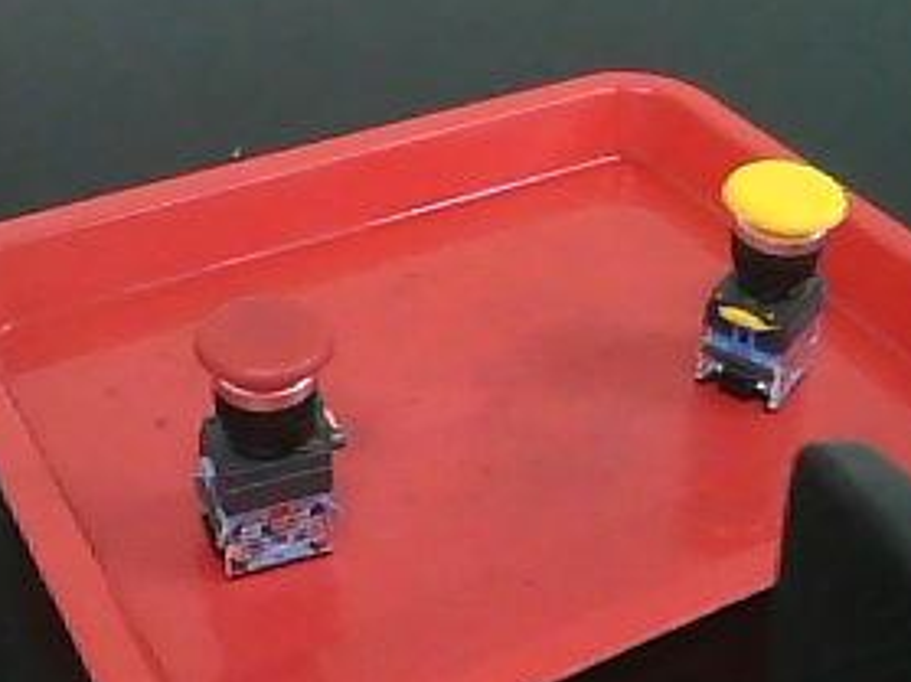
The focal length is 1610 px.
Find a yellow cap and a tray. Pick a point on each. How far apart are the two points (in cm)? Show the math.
Yellow cap: at (788, 200), depth ~ 51.4 cm
Tray: at (556, 500), depth ~ 49.8 cm
Gap in the image plane ~ 11.9 cm
Depth gap = 51.4 - 49.8 = 1.6 cm
Straight-line distance = sqrt(gap in the image plane**2 + depth gap**2) = sqrt(11.9**2 + 1.6**2) = 12.0 cm
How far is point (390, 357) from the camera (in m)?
0.556
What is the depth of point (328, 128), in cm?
69.9
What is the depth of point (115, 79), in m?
0.733
